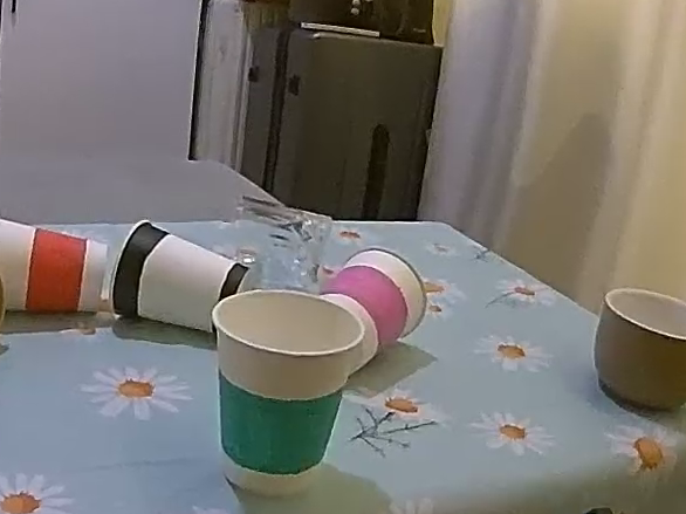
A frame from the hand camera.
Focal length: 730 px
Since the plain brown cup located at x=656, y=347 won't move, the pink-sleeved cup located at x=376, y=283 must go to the right in the image to meet it.
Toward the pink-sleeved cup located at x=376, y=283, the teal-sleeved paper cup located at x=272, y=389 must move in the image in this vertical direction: up.
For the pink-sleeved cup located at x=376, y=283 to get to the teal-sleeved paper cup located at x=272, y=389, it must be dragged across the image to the left.
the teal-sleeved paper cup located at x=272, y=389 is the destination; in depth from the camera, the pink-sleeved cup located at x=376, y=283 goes closer
